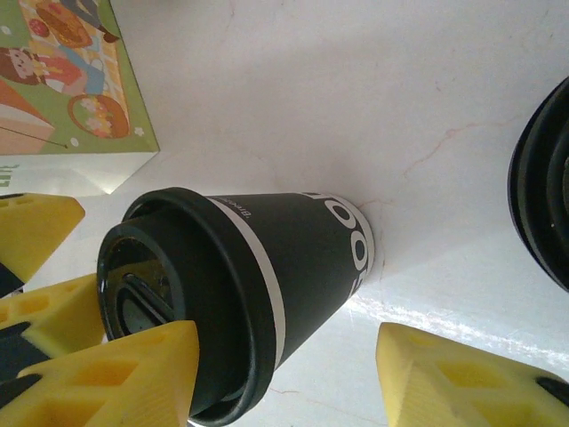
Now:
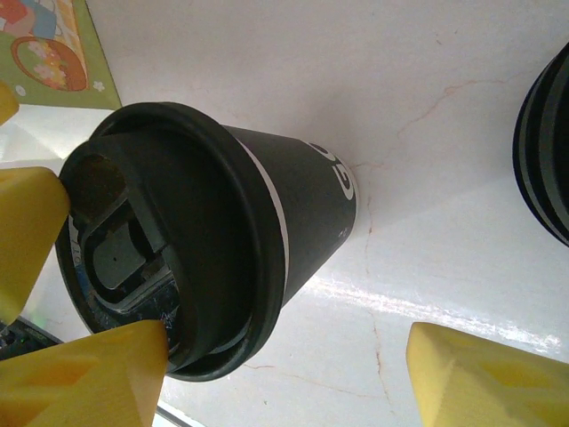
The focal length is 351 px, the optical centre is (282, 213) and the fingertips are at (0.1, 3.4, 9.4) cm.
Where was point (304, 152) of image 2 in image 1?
[302, 206]
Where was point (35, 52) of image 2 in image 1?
[86, 107]
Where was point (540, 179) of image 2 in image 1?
[523, 223]
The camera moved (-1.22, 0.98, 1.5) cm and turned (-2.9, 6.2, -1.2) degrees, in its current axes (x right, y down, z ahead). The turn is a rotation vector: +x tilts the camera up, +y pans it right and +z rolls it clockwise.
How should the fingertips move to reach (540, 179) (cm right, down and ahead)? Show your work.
Same point in image 1: (523, 223)
Lens distortion: small
Without the rotation = (523, 223) rotated by (2.9, -6.2, 1.2) degrees = (471, 209)
Disparity in x = 471 - 540 = -69 px
Pixels from centre = 471 - 282 = 189 px
Depth = (focal length * move right - pixels from centre * move ahead) / disparity = (351 * (-1.22) - 189 * 1.5) / (-69) = (-428.22 - 283.5) / (-69) = -711.72 / (-69) = 10.3 cm
Right of the camera = (x - centre x) * depth / focal length = (540 - 282) * 10.3 / 351 = 7.6 cm
Down from the camera = (y - centre y) * depth / focal length = (179 - 213) * 10.3 / 351 = -1.0 cm
Offset = (right, down, depth) - fingertips = (7.6, -1.0, 10.3) - (0.1, 3.4, 9.4) = (7.5, -4.4, 0.9) cm
Between the fingers? no
